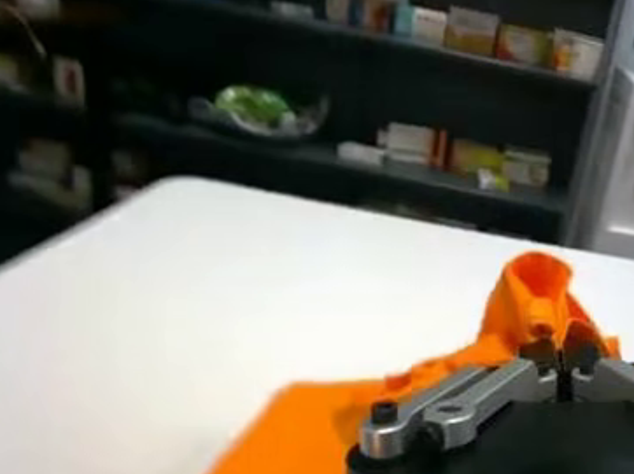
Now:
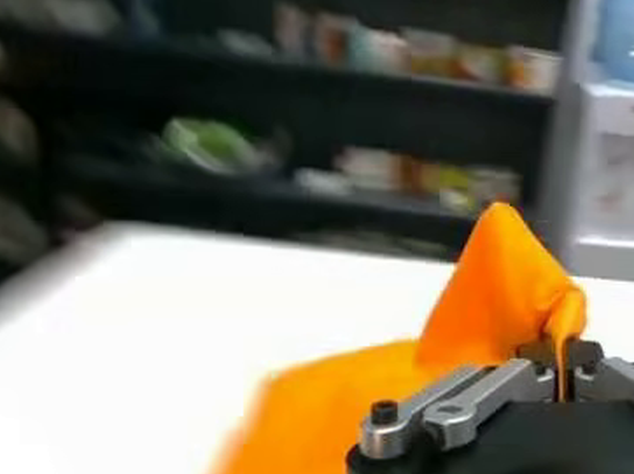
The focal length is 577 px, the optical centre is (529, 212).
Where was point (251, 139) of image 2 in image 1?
[295, 106]
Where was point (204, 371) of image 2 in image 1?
[244, 313]
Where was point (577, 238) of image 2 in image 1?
[608, 227]
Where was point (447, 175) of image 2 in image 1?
[482, 153]
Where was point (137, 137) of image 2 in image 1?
[188, 99]
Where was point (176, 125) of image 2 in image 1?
[225, 89]
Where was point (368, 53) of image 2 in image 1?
[412, 27]
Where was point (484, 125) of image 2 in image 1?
[522, 107]
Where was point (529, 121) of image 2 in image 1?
[568, 106]
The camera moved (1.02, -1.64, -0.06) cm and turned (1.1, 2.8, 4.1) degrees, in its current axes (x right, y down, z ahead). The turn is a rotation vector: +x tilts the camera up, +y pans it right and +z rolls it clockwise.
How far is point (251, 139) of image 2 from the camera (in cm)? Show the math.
In image 1: (295, 106)
Lens distortion: small
Without the rotation = (295, 106) rotated by (-1.1, -2.8, -4.1) degrees = (255, 134)
Disparity in y = 134 − 139 = -5 px, too small to triangulate
Estimated depth ≈ 183.2 cm
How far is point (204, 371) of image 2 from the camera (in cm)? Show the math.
In image 1: (244, 313)
Lens distortion: small
Without the rotation = (244, 313) rotated by (-1.1, -2.8, -4.1) degrees = (216, 349)
Disparity in y = 349 − 371 = -22 px
Pixels from centre = 349 − 212 = 137 px
Depth = (focal length × move down − pixels from centre × move ahead) ÷ disparity = (577 × (-1.64) − 137 × (-0.06)) ÷ (-22) = (-946.28 − (-8.22)) ÷ (-22) = -938.06 ÷ (-22) = 42.6 cm
